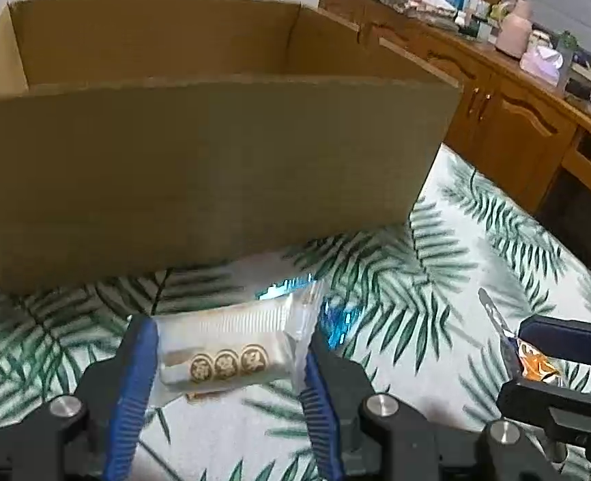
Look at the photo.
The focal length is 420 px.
How far away from the viewer does the surface at (163, 62) sit? No need to be exact. Reply in plain English.
In this image, the depth of the surface at (163, 62) is roughly 37 cm.
Distance to the surface at (524, 293) exceeds distance to the surface at (271, 354) by how much? No need to be exact. Reply in plain English.
The depth of the surface at (524, 293) exceeds that of the surface at (271, 354) by 20 cm.
What is the distance between the camera and the surface at (484, 141)? No need to be exact. Reply in plain English.
The estimated depth of the surface at (484, 141) from the camera is 142 cm.
Which one's further back, the surface at (263, 194) or the surface at (21, 246)? Reply in plain English.
Depth comparison of the surface at (263, 194) and the surface at (21, 246): the farther is the surface at (263, 194).
In this picture, how far from the camera is the surface at (268, 195)? No need to be exact. Reply in plain English.
The camera is separated from the surface at (268, 195) by 24 cm.
For the log: distance between the surface at (163, 62) and the surface at (263, 194)? No need to be exact. Reply in plain English.
A string stretched from the surface at (163, 62) to the surface at (263, 194) would measure 23 cm.
